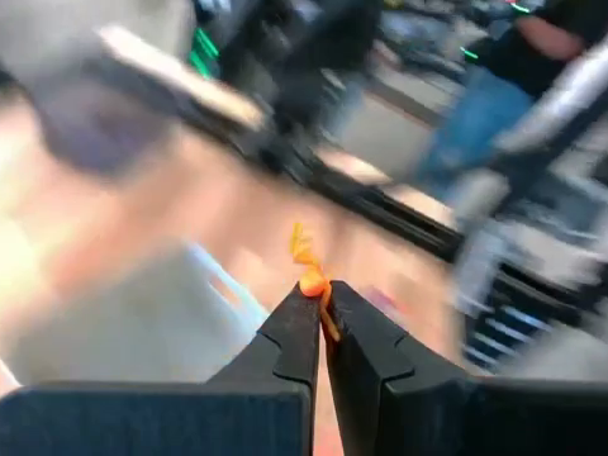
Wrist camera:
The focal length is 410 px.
1. Which is the more distant of point 364,302 and point 52,62?
Point 52,62, by depth.
2. Distance between point 341,245 and point 364,302 please
Looks like 56.2 cm.
3. I want to know how far point 281,29 is from the camera.
It's roughly 25.5 cm from the lens.
4. How far does point 283,183 lie from the point of view of this shot?
Close to 70.4 cm.
5. How far from the camera would you say point 341,245 is?
It's 65.0 cm away.
6. how far away is point 283,183 from point 342,195
About 10.4 cm, straight-line.
7. For this image, determine the depth of point 394,219.
Somewhere near 72.5 cm.
